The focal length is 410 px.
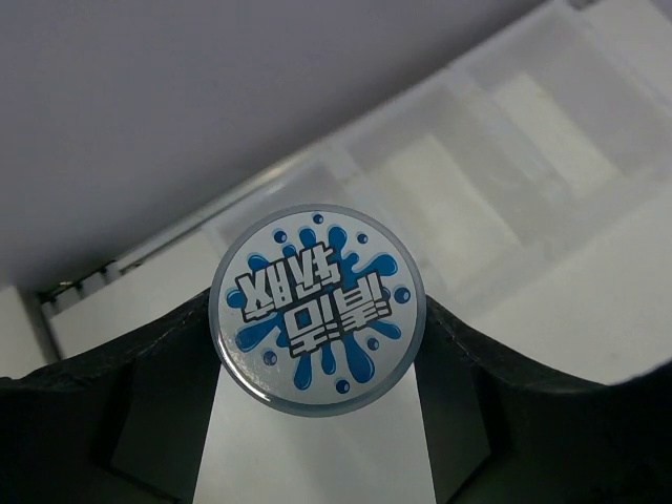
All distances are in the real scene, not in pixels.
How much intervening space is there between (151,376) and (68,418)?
2.7 centimetres

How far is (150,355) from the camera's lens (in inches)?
3.50

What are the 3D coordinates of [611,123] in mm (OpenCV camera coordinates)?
(250, -120, 370)

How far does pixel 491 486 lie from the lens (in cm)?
7.5

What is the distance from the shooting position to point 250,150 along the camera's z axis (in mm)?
409

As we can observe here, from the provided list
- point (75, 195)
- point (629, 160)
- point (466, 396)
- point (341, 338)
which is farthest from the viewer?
point (629, 160)

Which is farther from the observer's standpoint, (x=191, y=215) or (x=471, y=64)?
(x=191, y=215)

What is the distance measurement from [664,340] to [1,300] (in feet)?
2.032

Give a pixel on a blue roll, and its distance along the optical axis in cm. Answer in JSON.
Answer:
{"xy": [317, 310], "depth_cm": 11.4}

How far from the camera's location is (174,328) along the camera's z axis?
0.105 m

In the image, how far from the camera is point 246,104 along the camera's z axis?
13.88 inches

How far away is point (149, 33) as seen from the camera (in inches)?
9.94

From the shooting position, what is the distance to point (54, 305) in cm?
41.3

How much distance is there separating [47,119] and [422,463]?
382mm

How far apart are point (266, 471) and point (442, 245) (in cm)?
25.8

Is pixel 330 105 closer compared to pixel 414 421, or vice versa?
pixel 414 421

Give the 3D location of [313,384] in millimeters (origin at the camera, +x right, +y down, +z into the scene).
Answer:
(-6, 34, 109)

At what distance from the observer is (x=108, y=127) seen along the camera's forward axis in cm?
29.6
